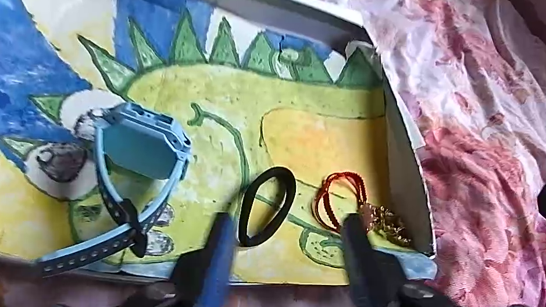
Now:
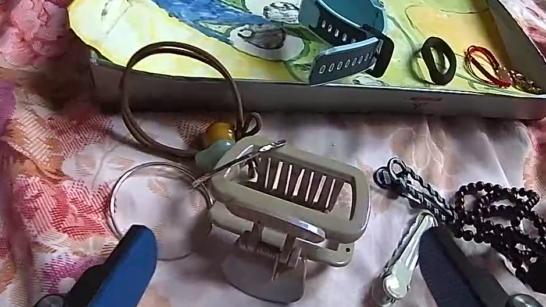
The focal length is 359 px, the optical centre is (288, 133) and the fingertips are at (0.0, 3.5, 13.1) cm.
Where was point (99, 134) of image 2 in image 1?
out of view
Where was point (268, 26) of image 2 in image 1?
[72, 146]
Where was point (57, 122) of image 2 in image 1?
out of view
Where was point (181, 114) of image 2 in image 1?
out of view
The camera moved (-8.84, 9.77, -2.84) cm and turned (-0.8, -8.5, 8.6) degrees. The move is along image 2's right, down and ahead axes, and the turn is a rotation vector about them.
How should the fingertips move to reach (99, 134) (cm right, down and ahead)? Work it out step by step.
Same point in image 1: out of view, so can't triangulate
Estimated depth: about 15.7 cm
Right of the camera: about -9.2 cm
Down from the camera: about 0.0 cm
Offset = (right, down, depth) - fingertips = (-9.2, 0.0, 15.7) - (0.0, 3.5, 13.1) = (-9.2, -3.5, 2.6) cm
If I closed now, would that point be between the fingertips? no
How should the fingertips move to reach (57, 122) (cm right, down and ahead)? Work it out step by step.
Same point in image 1: out of view, so can't triangulate
Estimated depth: about 16.0 cm
Right of the camera: about -12.1 cm
Down from the camera: about -0.6 cm
Offset = (right, down, depth) - fingertips = (-12.1, -0.6, 16.0) - (0.0, 3.5, 13.1) = (-12.1, -4.1, 2.9) cm
If I closed now, would that point be between the fingertips? no
